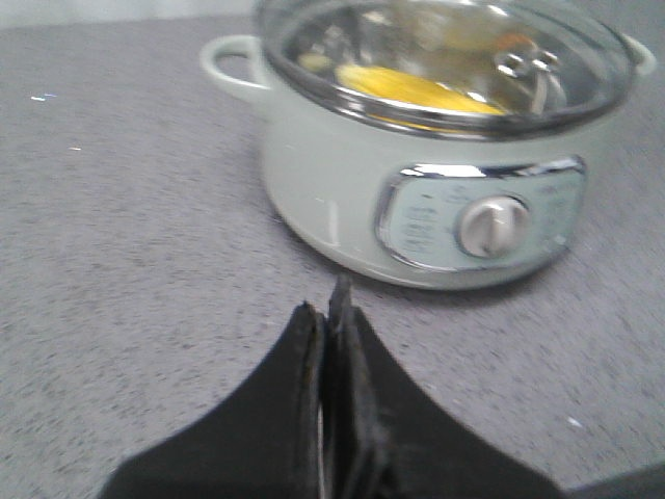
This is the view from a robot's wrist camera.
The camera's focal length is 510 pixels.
Tell me how far into the scene the spot at pixel (x=424, y=149) sits, measured from the camera.
=> Somewhere near 10.2 in.
Tell me how far into the scene the spot at pixel (x=595, y=351) sits, measured from the camera.
=> Somewhere near 12.6 in.
Tell me how far into the scene the spot at pixel (x=276, y=355) sits, measured from the camera.
=> Somewhere near 3.8 in.
Tell me how far into the scene the spot at pixel (x=624, y=235) sits, measured from the camera.
=> Somewhere near 15.7 in.
Tell me how far into the scene the spot at pixel (x=366, y=68) sits, measured from the camera.
=> Somewhere near 15.7 in.
Tell me how far into the scene the spot at pixel (x=131, y=370) sits, measured from the camera.
=> Somewhere near 11.8 in.
In this picture, how far from the camera is the spot at pixel (x=179, y=20)?
=> It's about 26.5 in away.
